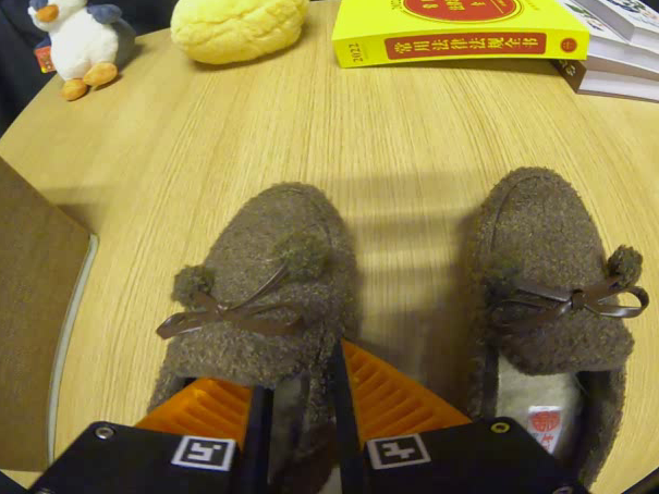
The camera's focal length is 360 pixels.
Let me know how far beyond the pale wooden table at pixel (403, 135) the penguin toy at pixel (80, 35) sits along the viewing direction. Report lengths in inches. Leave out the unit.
2.3
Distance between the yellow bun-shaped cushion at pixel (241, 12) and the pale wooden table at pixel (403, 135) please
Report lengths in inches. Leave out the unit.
8.9
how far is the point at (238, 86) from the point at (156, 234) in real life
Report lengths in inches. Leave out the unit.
8.0
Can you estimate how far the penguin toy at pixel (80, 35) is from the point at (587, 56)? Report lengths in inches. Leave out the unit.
25.3
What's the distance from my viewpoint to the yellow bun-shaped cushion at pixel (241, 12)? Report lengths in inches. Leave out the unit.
11.0
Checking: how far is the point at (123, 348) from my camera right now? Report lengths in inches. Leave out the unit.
8.3
